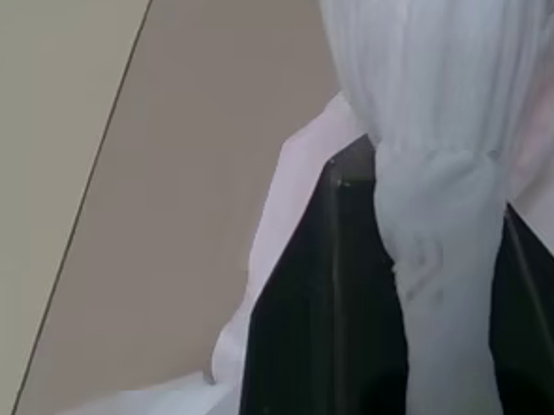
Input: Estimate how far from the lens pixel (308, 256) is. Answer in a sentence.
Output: The camera is separated from pixel (308, 256) by 66 mm.
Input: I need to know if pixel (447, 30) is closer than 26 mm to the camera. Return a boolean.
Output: False
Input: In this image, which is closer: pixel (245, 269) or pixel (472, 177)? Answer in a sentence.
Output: Looking at pixel (245, 269) and pixel (472, 177), what sits nearer the lens is pixel (472, 177).
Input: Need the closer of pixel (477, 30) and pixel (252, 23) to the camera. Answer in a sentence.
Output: Of pixel (477, 30) and pixel (252, 23), the camera is closer to pixel (477, 30).
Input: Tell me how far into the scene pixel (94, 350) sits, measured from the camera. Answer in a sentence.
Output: From the look of it, pixel (94, 350) is 278 mm from the camera.
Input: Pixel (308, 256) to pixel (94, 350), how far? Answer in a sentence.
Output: Going straight from pixel (308, 256) to pixel (94, 350) covers 227 mm.
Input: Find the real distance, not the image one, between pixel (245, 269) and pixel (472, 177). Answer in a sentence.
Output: The real-world distance between pixel (245, 269) and pixel (472, 177) is approximately 211 mm.
